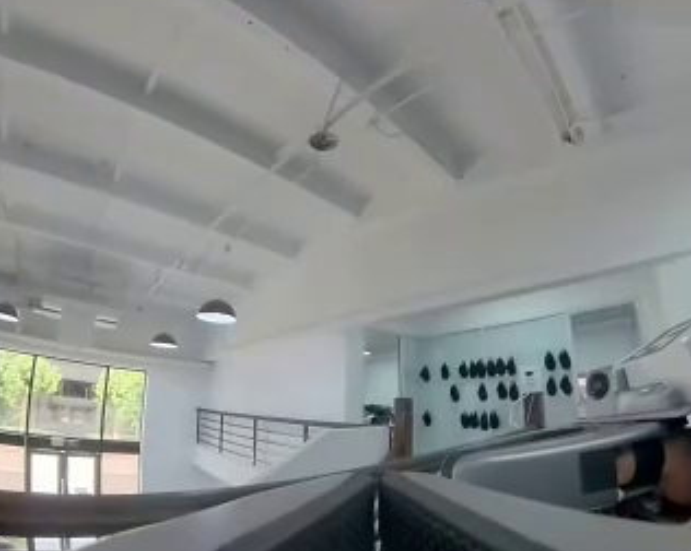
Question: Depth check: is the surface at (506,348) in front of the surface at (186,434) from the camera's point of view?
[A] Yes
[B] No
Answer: A

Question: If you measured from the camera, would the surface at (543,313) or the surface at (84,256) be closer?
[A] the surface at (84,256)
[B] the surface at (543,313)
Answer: B

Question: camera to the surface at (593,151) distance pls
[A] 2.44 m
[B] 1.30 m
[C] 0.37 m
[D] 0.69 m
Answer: A

